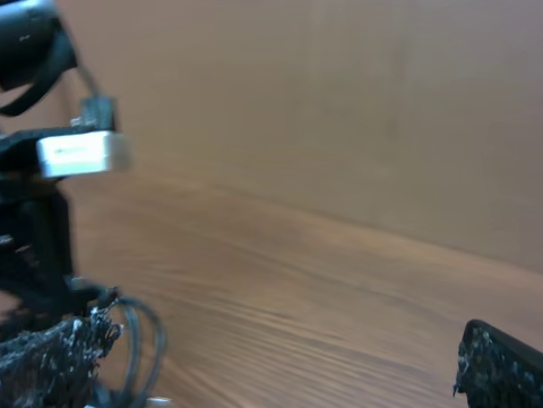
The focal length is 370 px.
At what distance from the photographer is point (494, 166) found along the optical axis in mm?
511

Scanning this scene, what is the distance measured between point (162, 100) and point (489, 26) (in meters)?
0.617

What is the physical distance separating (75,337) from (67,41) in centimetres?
24.5

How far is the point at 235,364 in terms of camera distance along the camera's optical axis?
41.4 centimetres

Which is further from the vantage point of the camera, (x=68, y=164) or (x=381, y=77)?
(x=381, y=77)

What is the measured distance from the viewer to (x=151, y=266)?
1.870 ft

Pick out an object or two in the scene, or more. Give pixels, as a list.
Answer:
- cables [134,329]

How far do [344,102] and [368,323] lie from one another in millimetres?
340

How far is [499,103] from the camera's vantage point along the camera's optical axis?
481 mm

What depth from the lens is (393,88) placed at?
544 mm

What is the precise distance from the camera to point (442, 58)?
49.4 centimetres

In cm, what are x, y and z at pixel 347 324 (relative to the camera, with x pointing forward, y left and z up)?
(45.9, -9.6, -15.2)

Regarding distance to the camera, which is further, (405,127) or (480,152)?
(405,127)

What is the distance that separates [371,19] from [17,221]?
50.2 centimetres

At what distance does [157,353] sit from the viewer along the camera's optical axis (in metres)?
0.431

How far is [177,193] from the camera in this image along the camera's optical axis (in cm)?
78.1

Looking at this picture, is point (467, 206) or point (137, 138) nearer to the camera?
point (467, 206)

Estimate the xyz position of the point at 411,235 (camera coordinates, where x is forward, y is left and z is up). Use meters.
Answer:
(0.619, -0.239, -0.053)
